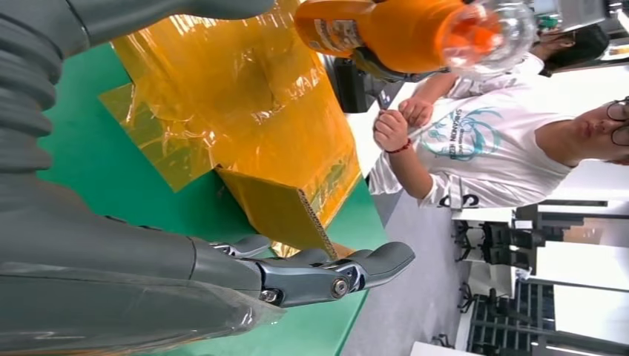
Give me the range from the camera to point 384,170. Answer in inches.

43.0in

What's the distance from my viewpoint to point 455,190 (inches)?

40.6in

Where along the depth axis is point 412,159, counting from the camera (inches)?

37.5in

